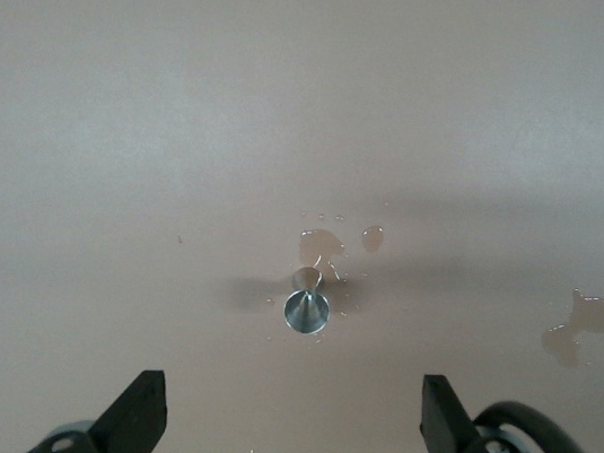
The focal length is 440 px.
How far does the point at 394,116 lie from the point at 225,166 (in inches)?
8.66

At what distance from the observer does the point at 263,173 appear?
55.3 centimetres

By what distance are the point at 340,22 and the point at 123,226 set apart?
369mm

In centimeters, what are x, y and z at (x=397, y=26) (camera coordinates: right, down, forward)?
(11.7, -24.3, 52.6)

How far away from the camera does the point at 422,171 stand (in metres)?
0.55

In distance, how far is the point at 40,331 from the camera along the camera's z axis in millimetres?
585

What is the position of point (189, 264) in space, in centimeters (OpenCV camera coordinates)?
(-14.5, 5.0, 56.9)

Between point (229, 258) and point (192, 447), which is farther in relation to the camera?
point (192, 447)

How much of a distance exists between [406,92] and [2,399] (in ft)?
2.19

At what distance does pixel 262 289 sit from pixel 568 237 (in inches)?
16.10

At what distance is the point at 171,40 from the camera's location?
533mm

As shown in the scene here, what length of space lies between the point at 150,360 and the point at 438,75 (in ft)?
1.72

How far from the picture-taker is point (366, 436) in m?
0.60

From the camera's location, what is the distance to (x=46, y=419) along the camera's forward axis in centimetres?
60.1

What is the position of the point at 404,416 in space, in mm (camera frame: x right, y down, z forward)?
(143, 263, 595)

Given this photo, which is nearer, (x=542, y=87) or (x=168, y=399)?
(x=542, y=87)

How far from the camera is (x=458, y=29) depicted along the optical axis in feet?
1.73

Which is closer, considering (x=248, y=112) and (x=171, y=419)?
(x=248, y=112)

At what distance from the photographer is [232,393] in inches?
23.34

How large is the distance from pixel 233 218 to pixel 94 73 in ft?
0.79

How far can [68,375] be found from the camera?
0.59 meters
